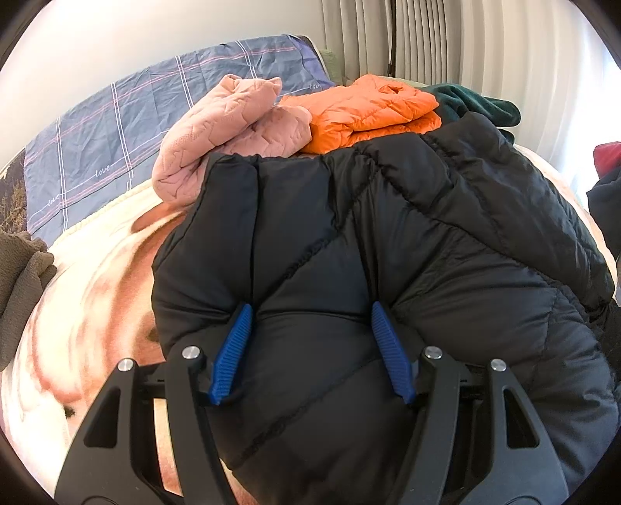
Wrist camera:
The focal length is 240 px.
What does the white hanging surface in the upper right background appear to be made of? Pleated fabric, like a curtain
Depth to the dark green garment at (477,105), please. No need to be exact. The image puts the dark green garment at (477,105) at a depth of 303mm.
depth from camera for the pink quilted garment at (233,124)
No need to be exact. From the viewpoint of this photo, the pink quilted garment at (233,124) is 254mm away.
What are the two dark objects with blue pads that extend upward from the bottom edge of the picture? Gripper fingers
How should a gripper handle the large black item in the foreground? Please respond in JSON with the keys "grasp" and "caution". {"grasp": "Pinch a thick fold of the fabric firmly between both fingers and lift slowly.", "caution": "Avoid snagging or tearing the smooth outer shell, and check that no neighbouring items are lifted with it."}
